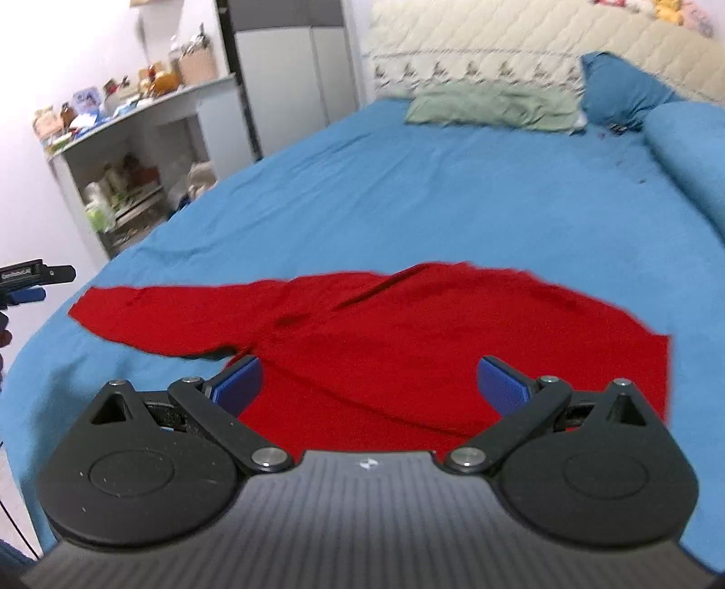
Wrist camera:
The point at column 609, row 270 appears at a camera distance of 40cm.
Between the point at column 462, row 137 and the point at column 592, row 476, the one closer to the camera is the point at column 592, row 476.
The distance between the lens and the point at column 183, row 34 is 94cm.
The distance from the camera to the point at column 581, row 282 is 39cm.
